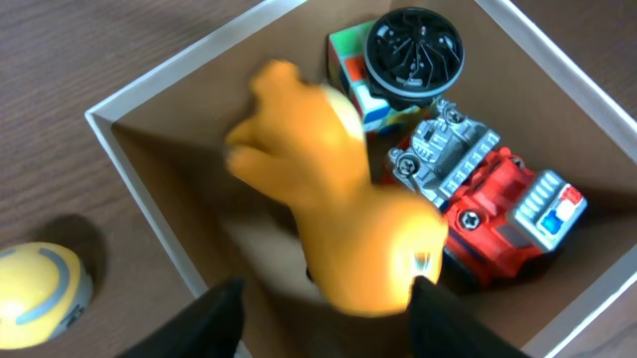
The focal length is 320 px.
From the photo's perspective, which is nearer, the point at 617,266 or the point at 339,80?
the point at 617,266

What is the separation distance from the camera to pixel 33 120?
249 mm

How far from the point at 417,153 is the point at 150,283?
19.6 cm

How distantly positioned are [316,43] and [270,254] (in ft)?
0.46

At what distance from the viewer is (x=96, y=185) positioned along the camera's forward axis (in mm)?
237

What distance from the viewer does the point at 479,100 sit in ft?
0.64

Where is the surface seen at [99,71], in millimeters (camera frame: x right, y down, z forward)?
(-180, -88, 259)

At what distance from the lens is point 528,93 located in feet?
0.53

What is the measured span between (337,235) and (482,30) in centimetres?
12.6

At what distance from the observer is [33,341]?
17.6 cm

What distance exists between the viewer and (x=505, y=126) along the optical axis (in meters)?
0.19

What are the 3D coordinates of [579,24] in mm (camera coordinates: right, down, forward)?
(214, -129, 265)

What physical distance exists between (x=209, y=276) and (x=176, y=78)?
0.09 meters

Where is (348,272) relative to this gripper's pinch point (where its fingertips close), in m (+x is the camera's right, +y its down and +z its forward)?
(0.012, 0.004, 0.038)

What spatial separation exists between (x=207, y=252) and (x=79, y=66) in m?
0.22

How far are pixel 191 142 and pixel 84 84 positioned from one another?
0.13 m

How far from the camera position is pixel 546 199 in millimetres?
148

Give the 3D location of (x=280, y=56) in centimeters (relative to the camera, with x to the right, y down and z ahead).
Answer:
(-2.4, -7.2, 18.7)

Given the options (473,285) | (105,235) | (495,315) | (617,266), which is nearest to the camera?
(617,266)

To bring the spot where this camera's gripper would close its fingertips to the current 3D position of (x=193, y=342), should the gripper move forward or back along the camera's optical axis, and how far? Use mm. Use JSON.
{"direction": "back", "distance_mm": 32}

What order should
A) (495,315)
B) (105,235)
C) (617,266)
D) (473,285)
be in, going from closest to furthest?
(617,266) → (495,315) → (473,285) → (105,235)

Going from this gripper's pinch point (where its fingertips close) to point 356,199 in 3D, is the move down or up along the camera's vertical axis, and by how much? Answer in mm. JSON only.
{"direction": "up", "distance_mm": 26}

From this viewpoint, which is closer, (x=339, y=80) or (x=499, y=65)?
(x=499, y=65)

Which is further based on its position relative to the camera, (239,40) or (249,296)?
(249,296)

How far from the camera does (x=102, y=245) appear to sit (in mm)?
227

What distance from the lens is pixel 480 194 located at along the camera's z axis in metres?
0.16

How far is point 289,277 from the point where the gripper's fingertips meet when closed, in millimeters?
130
